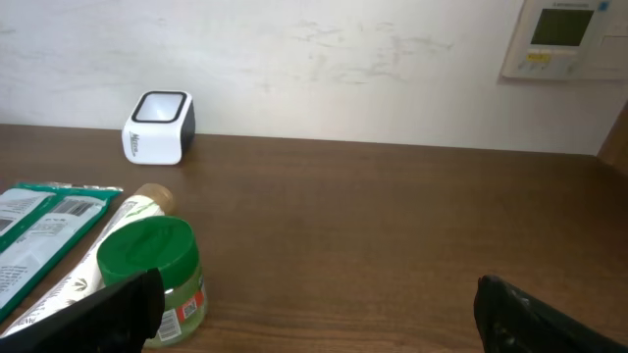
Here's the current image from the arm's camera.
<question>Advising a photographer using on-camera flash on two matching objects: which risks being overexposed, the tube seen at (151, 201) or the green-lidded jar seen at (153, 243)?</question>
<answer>the green-lidded jar</answer>
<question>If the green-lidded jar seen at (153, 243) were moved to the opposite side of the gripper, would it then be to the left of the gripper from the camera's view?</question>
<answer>no</answer>
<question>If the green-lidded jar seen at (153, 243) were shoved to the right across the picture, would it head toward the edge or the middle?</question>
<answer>the middle</answer>
